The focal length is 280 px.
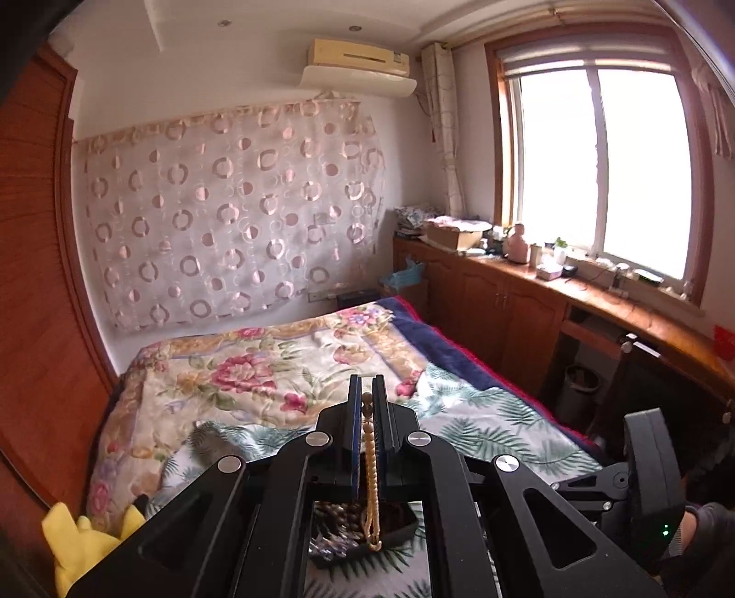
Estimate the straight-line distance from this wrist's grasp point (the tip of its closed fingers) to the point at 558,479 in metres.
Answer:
0.406

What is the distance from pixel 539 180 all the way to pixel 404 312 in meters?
1.320

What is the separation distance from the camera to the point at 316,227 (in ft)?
6.476

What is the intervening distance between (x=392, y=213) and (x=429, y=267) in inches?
23.37

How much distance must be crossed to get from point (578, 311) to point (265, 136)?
2115 mm

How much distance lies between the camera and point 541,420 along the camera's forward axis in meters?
0.419

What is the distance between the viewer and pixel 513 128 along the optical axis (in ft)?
4.842

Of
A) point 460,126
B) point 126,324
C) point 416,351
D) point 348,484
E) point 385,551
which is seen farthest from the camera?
point 460,126

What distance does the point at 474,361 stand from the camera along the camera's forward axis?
1.072m

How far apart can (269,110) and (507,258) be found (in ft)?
6.148

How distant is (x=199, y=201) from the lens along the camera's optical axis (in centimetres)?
152.3

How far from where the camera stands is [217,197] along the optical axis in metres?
1.574

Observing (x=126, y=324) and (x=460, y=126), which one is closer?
(x=126, y=324)

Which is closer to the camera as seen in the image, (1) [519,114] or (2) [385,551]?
(2) [385,551]

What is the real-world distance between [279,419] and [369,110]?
2.150 m

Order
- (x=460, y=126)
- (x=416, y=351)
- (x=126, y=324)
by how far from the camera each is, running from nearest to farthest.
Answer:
(x=416, y=351)
(x=126, y=324)
(x=460, y=126)

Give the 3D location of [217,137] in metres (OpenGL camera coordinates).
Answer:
(-0.983, 1.159, -1.408)

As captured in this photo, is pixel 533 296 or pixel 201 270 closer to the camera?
pixel 533 296

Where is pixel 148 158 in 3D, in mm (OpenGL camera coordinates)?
(-1435, 1011, -1223)

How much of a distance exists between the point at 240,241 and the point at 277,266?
1.102 feet

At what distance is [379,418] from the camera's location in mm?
92

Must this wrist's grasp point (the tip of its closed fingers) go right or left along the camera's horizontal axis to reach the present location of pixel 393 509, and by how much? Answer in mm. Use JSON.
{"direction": "right", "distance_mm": 33}

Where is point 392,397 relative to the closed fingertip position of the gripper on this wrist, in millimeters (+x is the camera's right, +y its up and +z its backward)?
(87, -245, -780)

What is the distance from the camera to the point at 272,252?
1.897 m

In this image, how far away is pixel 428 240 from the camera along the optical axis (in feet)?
6.416

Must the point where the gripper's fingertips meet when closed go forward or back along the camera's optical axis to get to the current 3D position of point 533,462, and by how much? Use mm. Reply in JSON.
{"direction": "forward", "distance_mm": 215}

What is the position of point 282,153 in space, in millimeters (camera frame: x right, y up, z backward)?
(-575, 1091, -1653)
